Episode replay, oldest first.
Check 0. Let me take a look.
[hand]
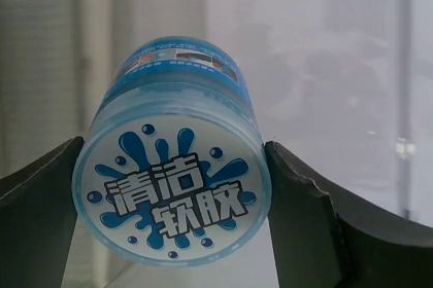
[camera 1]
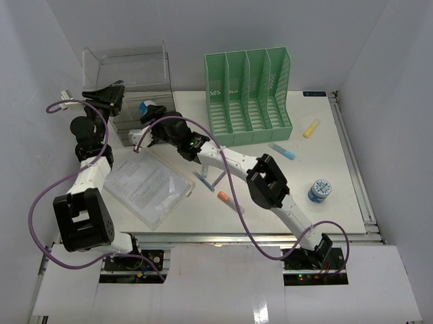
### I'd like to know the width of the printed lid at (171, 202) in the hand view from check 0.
That'd be about 61 mm.

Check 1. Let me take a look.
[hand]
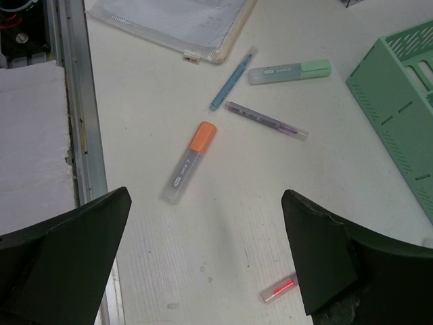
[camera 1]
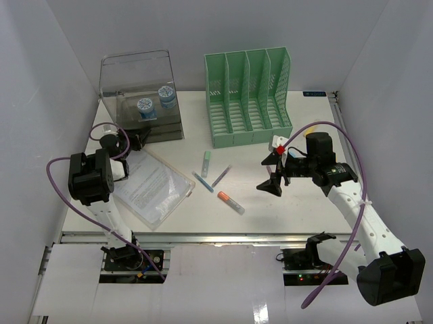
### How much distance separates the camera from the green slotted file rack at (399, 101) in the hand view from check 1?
306 mm, roughly.

